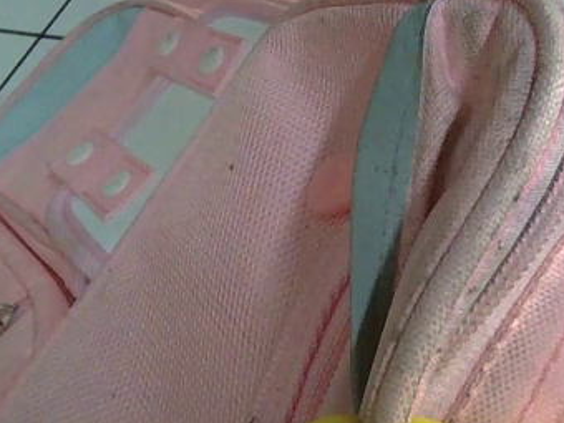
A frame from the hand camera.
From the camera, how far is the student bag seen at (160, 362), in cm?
approx. 15.3 centimeters

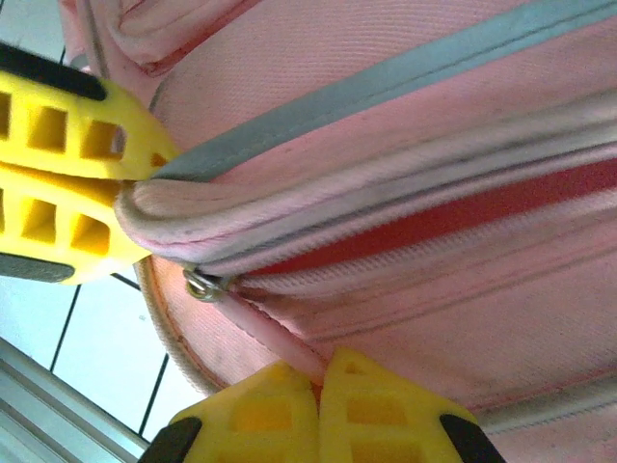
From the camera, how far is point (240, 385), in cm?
approx. 7.5 centimeters

